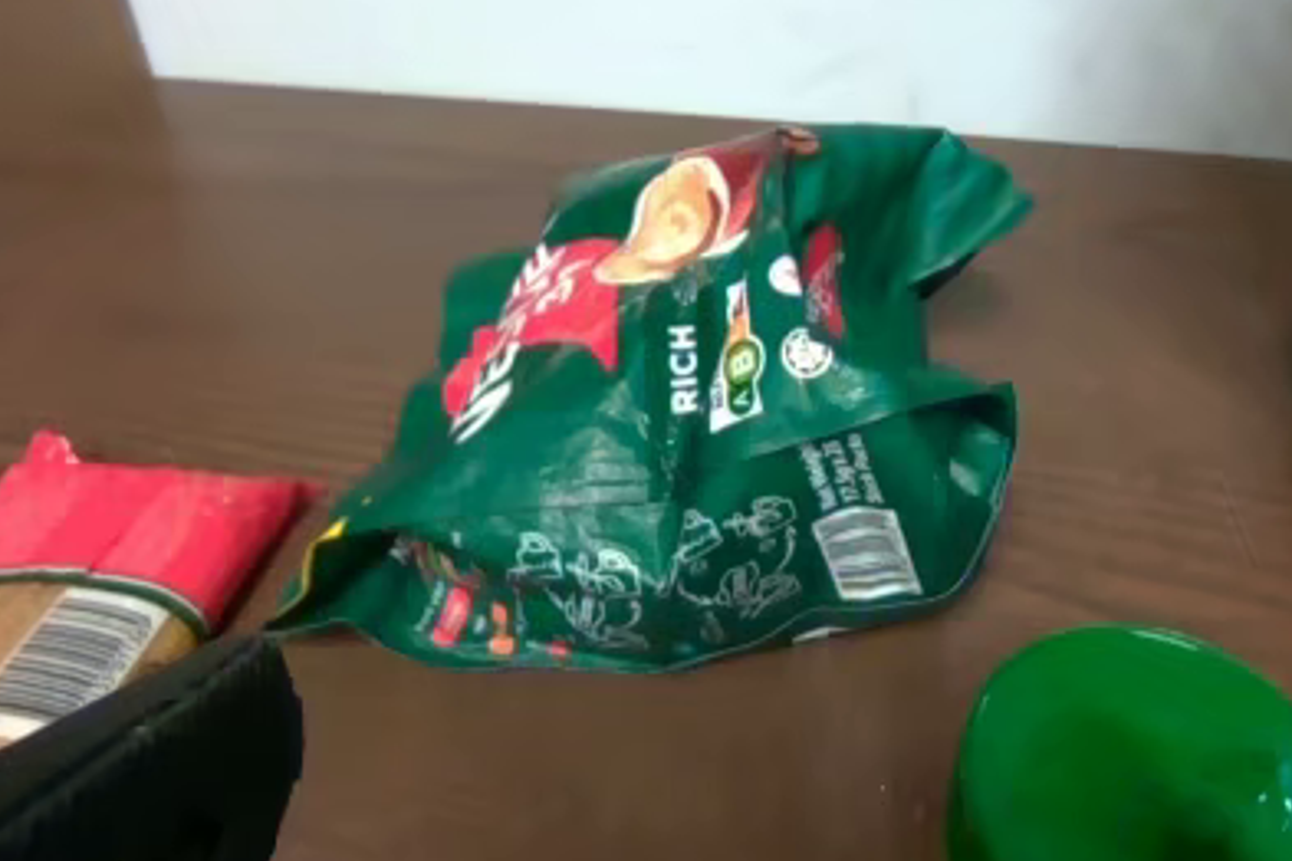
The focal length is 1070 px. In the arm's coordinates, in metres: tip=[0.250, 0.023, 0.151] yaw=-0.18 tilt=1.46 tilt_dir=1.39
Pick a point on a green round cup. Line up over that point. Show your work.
Green round cup: pixel (1142, 800)
Spot straight below the gripper: below the picture
Gap right in the picture ≈ 0.059 m
Gap up in the picture ≈ 0.046 m
Picture right, in the arm's axes = (cos(yaw), sin(yaw)) = (cos(-0.18), sin(-0.18)) = (0.984, -0.179)
Picture up, in the arm's axes = (-sin(yaw), cos(yaw)) = (0.179, 0.984)
Move = gap right × picture right + gap up × picture up = 0.059 × (0.984, -0.179) + 0.046 × (0.179, 0.984) = (0.066, 0.035) m
Target = tip + move = (0.250, 0.023) + (0.066, 0.035) = (0.316, 0.058) m
Distance to move = √(0.066² + 0.035²) = 0.075 m
Lined up to begin with (within 0.02 m)? 0.075 ≥ 0.02, so no
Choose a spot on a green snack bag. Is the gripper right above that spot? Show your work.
Green snack bag: pixel (688, 481)
Spot straight below the gripper: below the picture
Gap right in the picture ≈ -0.029 m
Gap up in the picture ≈ 0.146 m
Picture right, in the arm's axes = (cos(yaw), sin(yaw)) = (cos(-0.18), sin(-0.18)) = (0.984, -0.179)
Picture up, in the arm's axes = (-sin(yaw), cos(yaw)) = (0.179, 0.984)
Move = gap right × picture right + gap up × picture up = -0.029 × (0.984, -0.179) + 0.146 × (0.179, 0.984) = (-0.002, 0.149) m
Target = tip + move = (0.250, 0.023) + (-0.002, 0.149) = (0.248, 0.172) m
Distance to move = √((-0.002)² + 0.149²) = 0.149 m
Lined up (within 0.02 m)? 0.149 ≥ 0.02, so no
